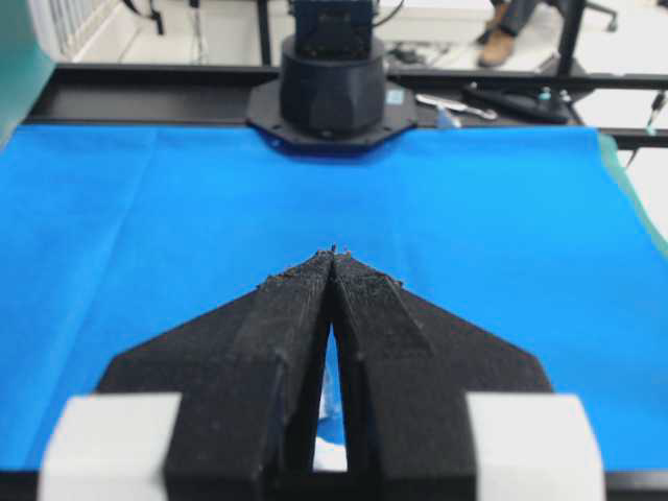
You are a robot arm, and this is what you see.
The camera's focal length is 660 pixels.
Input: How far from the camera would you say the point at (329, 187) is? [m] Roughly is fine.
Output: Roughly 0.71 m
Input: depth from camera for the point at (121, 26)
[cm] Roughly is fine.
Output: Roughly 337 cm
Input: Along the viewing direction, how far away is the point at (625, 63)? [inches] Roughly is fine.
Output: Roughly 108 in
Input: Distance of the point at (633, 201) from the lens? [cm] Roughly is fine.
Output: Roughly 69 cm
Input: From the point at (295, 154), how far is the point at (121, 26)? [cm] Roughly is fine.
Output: Roughly 296 cm
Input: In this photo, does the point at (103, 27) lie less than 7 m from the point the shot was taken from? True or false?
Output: True
